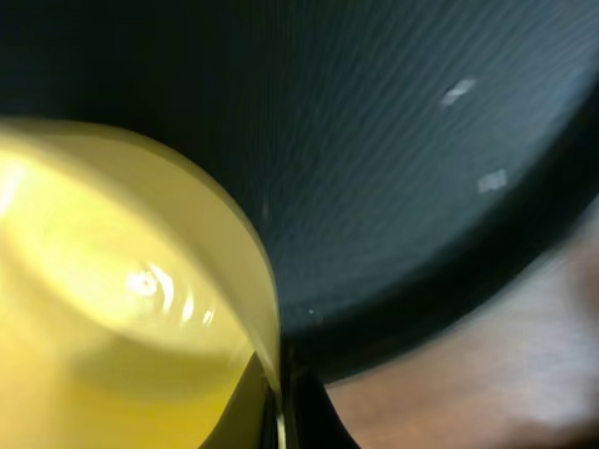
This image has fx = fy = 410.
Looking through the camera, the yellow bowl seen at [59, 287] is about 14.5 centimeters away.
Of the point at [350, 99] and the point at [481, 417], the camera is closer to the point at [350, 99].
From the lens, the point at [368, 235] is about 16.6 centimeters away.
